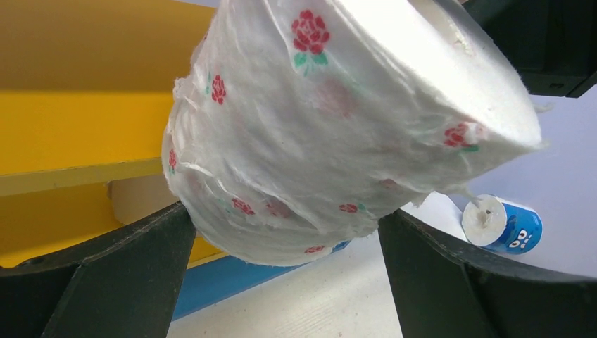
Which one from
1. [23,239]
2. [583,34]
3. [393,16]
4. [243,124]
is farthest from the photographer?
[23,239]

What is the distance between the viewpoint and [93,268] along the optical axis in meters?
0.07

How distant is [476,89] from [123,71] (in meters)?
0.19

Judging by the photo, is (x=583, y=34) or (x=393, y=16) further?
(x=583, y=34)

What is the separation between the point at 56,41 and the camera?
7.12 inches

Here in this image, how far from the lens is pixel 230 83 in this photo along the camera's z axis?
0.289 ft

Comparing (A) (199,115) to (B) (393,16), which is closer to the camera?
(B) (393,16)

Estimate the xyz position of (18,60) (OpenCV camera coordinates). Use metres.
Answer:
(-0.147, -0.060, 0.159)

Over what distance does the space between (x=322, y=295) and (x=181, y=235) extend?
35.8 centimetres

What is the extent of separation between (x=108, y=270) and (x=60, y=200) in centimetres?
22.0

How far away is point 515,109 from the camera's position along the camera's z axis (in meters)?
0.09

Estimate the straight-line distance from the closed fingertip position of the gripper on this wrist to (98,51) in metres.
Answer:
0.16

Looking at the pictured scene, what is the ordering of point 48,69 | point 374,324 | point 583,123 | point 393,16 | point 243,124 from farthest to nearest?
point 583,123
point 374,324
point 48,69
point 243,124
point 393,16

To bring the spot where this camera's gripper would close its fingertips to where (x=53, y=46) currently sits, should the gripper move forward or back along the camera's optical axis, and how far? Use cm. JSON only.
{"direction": "forward", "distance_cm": 2.8}

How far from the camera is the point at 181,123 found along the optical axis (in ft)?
0.37

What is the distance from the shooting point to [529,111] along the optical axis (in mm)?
91

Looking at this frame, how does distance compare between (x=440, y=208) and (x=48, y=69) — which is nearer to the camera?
(x=48, y=69)

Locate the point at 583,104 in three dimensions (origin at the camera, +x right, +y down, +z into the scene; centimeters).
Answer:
(53.9, -12.8, 56.5)

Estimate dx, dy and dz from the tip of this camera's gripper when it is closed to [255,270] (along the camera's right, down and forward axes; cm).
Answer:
(-5.3, 11.8, 27.3)

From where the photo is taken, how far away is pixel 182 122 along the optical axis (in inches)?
4.45

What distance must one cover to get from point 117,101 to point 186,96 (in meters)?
0.08

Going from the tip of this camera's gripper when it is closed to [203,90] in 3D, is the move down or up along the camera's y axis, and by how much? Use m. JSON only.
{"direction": "up", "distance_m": 0.044}

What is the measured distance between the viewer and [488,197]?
2.084 ft

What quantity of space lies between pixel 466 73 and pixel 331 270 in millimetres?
439

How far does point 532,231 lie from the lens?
0.61 m

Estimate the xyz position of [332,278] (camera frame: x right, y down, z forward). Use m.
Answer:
(0.055, 0.163, 0.469)
